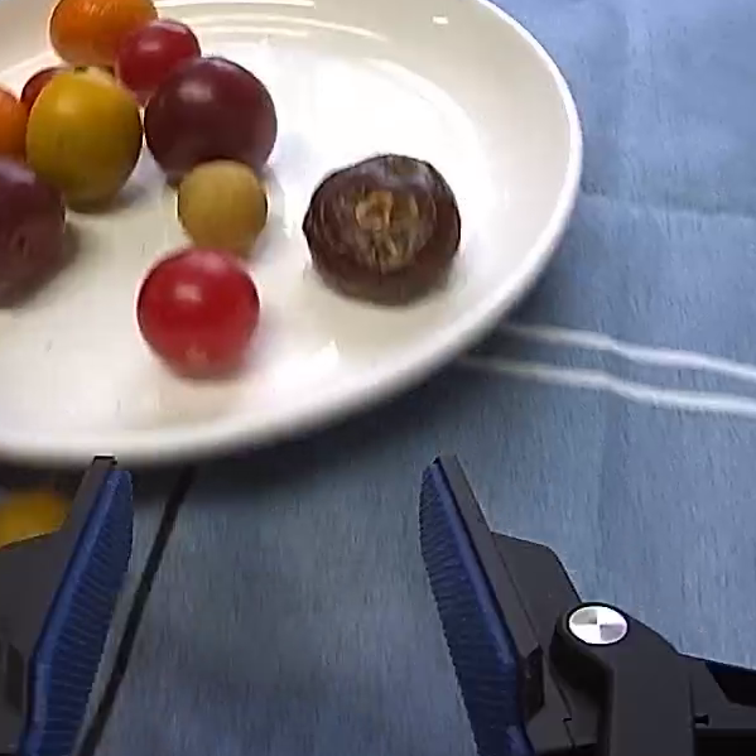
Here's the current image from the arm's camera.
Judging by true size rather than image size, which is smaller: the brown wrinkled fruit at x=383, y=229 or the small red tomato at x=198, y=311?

small red tomato

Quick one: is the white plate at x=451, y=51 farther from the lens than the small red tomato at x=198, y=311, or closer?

farther

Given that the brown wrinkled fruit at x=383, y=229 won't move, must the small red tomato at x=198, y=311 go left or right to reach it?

right

